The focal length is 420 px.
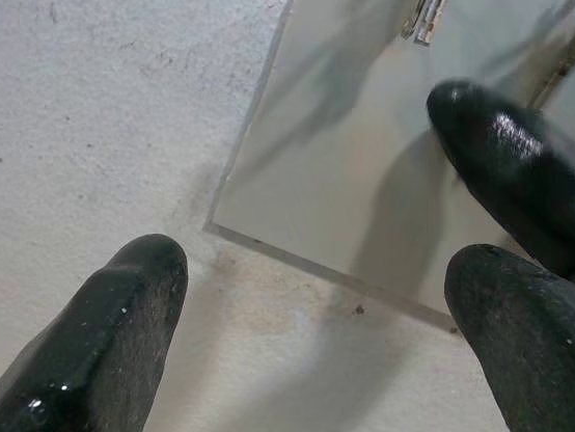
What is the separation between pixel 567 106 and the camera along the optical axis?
0.569 feet

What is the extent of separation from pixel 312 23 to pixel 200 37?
0.05 meters

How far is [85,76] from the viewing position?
0.19 m

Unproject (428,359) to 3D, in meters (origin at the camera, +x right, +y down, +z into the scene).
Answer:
(0.076, 0.078, 0.226)

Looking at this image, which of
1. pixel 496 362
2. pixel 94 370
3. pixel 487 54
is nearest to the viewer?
pixel 94 370

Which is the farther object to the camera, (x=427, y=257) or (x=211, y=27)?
(x=427, y=257)

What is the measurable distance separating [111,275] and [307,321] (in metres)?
0.16

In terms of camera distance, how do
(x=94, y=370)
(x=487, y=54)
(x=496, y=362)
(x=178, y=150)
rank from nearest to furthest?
(x=94, y=370) → (x=496, y=362) → (x=487, y=54) → (x=178, y=150)

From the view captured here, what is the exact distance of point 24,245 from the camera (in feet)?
0.72

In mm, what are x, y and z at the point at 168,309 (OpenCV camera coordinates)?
(-25, 20, 88)

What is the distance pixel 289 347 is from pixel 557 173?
0.16m

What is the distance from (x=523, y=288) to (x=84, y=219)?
0.654 feet

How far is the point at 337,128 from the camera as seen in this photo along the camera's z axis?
0.610 feet

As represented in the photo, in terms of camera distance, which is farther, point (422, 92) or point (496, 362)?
point (422, 92)

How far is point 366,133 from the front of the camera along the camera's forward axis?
0.609ft

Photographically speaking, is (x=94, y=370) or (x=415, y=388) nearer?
(x=94, y=370)

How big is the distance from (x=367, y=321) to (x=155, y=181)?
0.13 meters

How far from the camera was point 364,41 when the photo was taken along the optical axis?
0.568 ft

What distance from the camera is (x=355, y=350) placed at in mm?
227

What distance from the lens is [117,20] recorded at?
179 millimetres

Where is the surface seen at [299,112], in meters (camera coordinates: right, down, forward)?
(0.005, -0.045, 0.185)

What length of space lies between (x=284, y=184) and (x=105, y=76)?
0.304 ft

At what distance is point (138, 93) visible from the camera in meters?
0.19
